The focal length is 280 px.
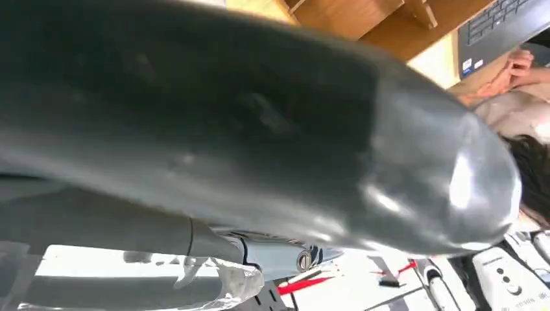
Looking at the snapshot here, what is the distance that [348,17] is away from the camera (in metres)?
0.292

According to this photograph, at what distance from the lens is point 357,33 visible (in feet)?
0.998

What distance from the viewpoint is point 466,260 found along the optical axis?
61.16 inches

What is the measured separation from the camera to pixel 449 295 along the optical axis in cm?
152.4

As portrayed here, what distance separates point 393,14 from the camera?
11.61 inches
